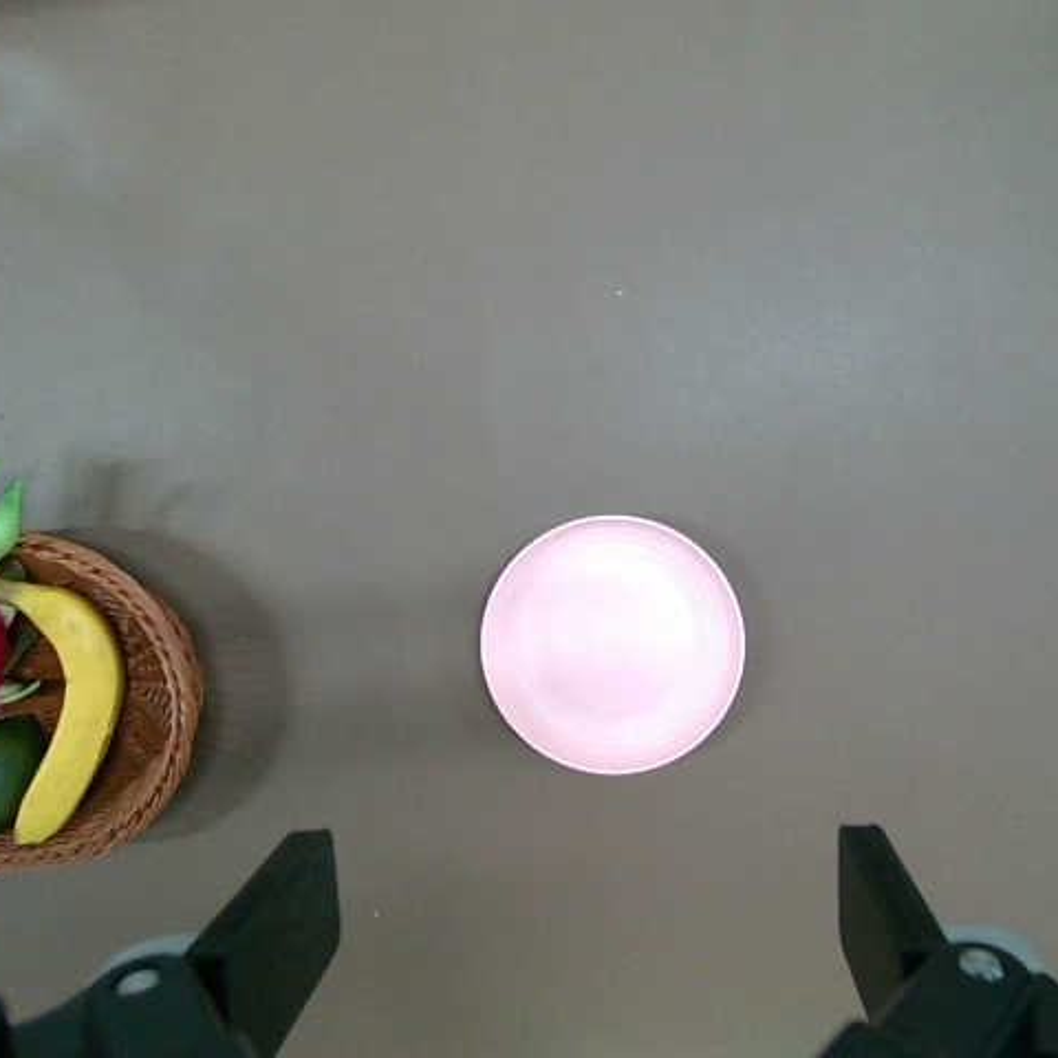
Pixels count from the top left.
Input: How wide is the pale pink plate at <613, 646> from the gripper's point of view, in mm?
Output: 200
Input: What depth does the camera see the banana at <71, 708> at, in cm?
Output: 60.6
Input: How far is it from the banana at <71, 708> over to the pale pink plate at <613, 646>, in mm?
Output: 392
